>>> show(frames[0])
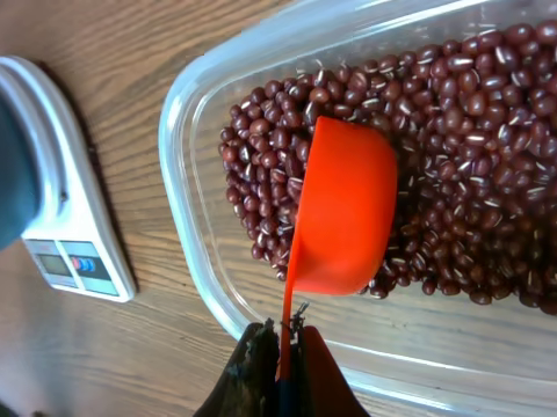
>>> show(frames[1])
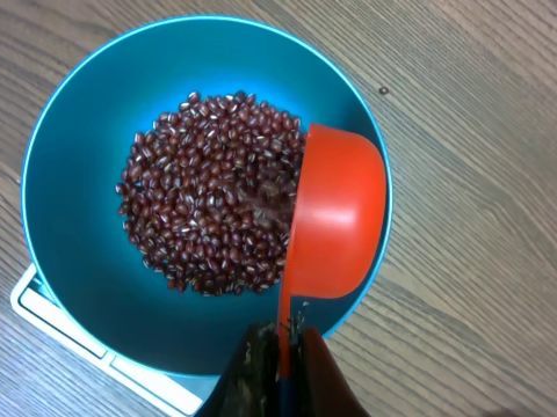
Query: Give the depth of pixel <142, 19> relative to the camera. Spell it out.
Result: Twenty-seven centimetres
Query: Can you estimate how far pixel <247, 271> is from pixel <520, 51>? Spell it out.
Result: Twenty-seven centimetres
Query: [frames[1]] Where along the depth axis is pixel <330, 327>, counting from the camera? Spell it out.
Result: Eighteen centimetres
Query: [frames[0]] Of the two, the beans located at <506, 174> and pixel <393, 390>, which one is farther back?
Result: Pixel <393, 390>
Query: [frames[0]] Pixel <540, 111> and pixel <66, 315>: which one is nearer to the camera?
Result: Pixel <540, 111>
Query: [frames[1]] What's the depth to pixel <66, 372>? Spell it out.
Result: Twenty-seven centimetres
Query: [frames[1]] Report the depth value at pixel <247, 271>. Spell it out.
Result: Twenty-three centimetres
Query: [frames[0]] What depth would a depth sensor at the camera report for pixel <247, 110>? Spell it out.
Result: Fifteen centimetres
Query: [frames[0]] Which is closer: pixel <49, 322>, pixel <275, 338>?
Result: Pixel <275, 338>
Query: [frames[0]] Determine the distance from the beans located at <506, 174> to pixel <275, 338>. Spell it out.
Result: Nine centimetres
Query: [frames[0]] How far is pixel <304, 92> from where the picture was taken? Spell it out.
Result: Fourteen centimetres
